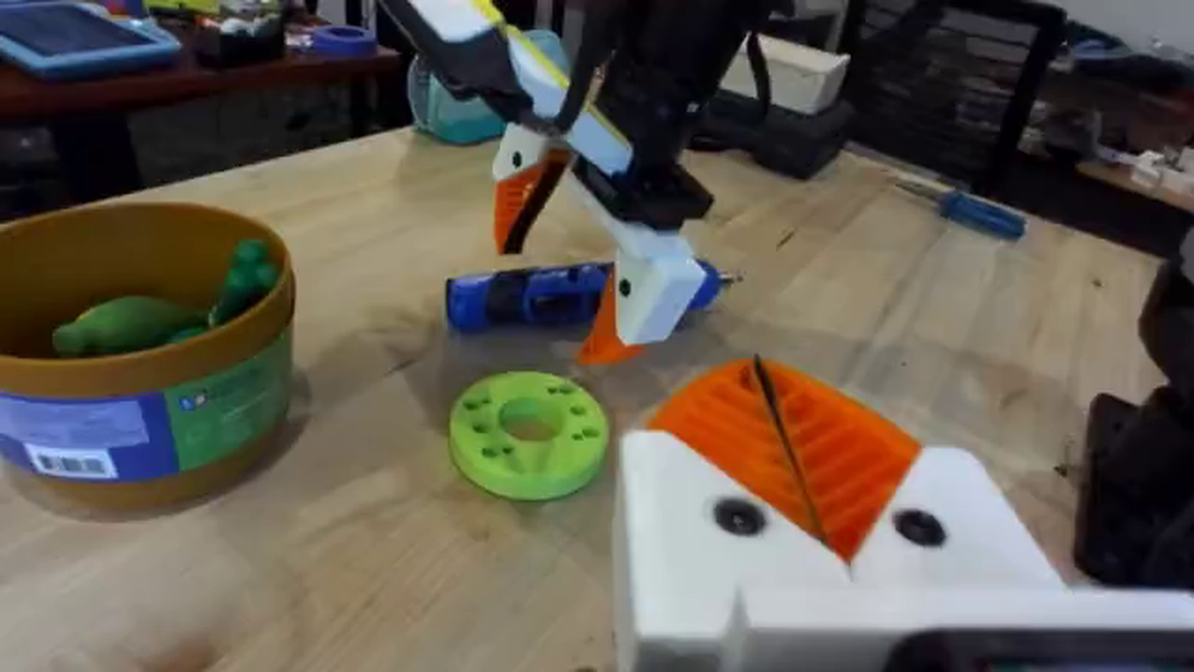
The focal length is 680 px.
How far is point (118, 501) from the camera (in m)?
0.303
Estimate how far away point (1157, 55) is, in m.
1.415
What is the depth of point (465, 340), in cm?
45.9
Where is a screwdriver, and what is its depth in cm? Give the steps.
Position in the image: (967, 211)
Opposite edges: (895, 183), (1023, 231)
Size in the image = √((1023 - 895)² + (231 - 183)²) = 137 px
Physical size ≈ 15.0 cm
Depth = focal length × physical size / size in the image = 680 × 15.0 / 137 = 74.5 cm
